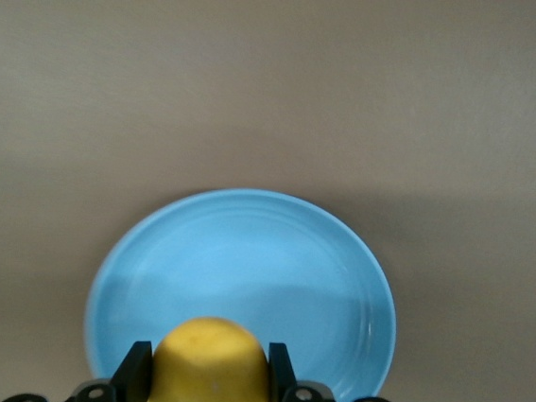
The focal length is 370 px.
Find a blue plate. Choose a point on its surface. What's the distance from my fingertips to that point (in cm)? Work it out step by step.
Where the fingertips would meet: at (211, 361), depth ≈ 16.4 cm
Blue plate: at (264, 260), depth ≈ 24.1 cm
Ahead = object depth - fingertip depth = 24.1 - 16.4 = 7.7 cm
Right of the fingertips ≈ 2.9 cm
Down from the fingertips ≈ -3.9 cm
Distance = √(ahead² + right² + down²) = √(7.7² + 2.9² + (-3.9)²) = 9.1 cm
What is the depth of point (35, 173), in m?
0.235
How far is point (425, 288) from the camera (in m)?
0.255
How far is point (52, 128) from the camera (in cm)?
22.8
